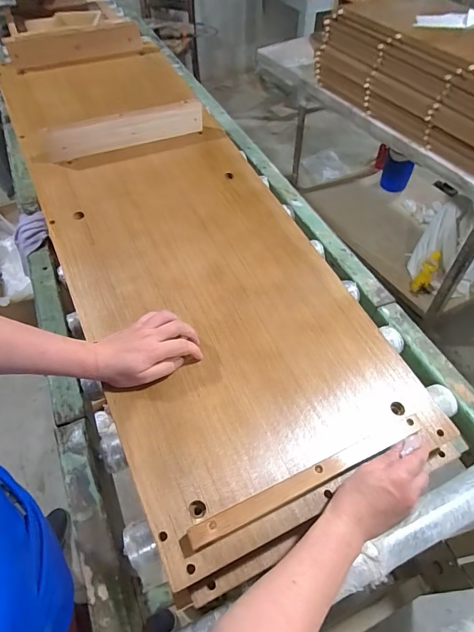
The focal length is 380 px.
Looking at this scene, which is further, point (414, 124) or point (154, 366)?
point (414, 124)

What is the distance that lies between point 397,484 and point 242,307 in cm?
32.7

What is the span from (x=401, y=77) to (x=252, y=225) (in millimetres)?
919

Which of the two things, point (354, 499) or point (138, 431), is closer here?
point (354, 499)

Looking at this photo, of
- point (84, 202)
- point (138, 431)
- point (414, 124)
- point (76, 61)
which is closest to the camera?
point (138, 431)

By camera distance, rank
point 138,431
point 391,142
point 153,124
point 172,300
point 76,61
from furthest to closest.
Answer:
point 391,142, point 76,61, point 153,124, point 172,300, point 138,431

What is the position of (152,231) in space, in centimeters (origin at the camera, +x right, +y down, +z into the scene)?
(-14.4, -14.0, 66.7)

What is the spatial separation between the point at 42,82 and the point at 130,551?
3.290 feet

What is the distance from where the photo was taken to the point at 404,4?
4.688 feet

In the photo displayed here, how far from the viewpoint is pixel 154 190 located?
726 millimetres

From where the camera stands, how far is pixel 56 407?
640 millimetres

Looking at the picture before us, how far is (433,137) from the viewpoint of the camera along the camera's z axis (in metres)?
1.208

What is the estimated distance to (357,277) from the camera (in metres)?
0.859

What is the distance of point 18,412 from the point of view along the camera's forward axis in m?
1.391

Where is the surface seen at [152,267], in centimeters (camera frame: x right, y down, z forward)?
(-13.7, -7.4, 62.5)

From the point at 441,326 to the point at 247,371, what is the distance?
1302 millimetres

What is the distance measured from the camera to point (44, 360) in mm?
437

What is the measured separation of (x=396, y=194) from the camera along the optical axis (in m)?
2.130

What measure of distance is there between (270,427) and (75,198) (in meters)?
0.534

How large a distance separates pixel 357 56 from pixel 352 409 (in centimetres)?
132.7

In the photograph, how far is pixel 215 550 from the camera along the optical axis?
38.9 cm

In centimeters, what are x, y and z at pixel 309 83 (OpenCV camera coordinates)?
(29.1, -91.5, 160.5)

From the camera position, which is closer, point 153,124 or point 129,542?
point 129,542
